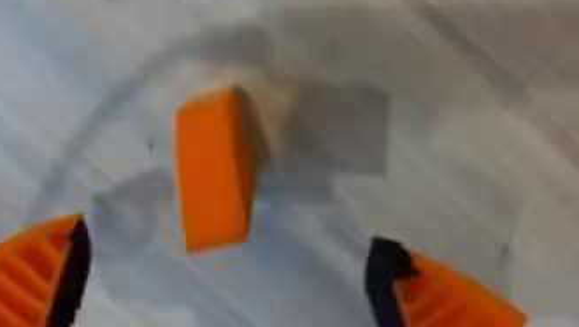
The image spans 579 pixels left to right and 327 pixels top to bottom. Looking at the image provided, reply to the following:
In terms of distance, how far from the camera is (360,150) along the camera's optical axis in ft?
0.916

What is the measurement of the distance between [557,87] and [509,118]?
2.1cm

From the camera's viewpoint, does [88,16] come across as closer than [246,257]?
Yes

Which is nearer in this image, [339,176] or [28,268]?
[28,268]

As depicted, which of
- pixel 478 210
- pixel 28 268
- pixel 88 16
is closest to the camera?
pixel 28 268

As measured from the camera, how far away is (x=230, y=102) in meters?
0.236

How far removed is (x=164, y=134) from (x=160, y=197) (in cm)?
2.9

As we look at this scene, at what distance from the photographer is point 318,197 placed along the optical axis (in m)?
0.283

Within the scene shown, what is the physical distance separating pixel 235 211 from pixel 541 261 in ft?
0.529

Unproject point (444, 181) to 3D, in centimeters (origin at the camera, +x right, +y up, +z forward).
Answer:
(6.6, -0.8, 28.3)

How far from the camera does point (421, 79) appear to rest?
10.77 inches

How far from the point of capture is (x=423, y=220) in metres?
0.287

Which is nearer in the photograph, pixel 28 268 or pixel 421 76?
pixel 28 268

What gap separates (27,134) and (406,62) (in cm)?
16.5

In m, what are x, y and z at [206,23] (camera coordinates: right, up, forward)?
(-0.035, 0.057, 0.267)

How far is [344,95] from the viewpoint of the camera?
27.4 centimetres

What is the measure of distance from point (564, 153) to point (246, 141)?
0.433 feet

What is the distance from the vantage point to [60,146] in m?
0.276

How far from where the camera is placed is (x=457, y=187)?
0.284m

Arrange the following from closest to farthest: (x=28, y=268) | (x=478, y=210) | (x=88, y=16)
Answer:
(x=28, y=268)
(x=88, y=16)
(x=478, y=210)

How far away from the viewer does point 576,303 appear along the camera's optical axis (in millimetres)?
296

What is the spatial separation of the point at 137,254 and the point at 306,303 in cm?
8.1

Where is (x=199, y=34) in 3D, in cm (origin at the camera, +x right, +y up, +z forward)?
(-3.8, 5.3, 26.8)
